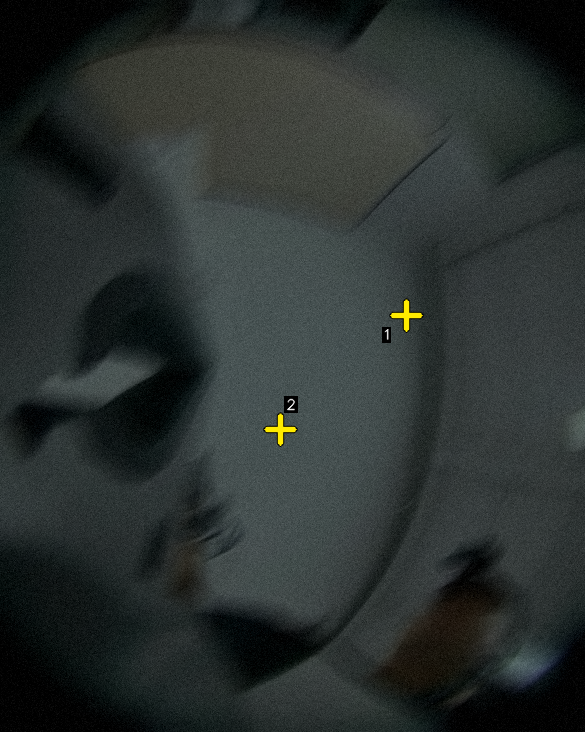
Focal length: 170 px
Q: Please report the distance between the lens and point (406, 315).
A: approximately 122.0 cm
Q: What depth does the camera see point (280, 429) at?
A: approximately 81.4 cm
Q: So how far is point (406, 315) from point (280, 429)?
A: approximately 128.1 cm
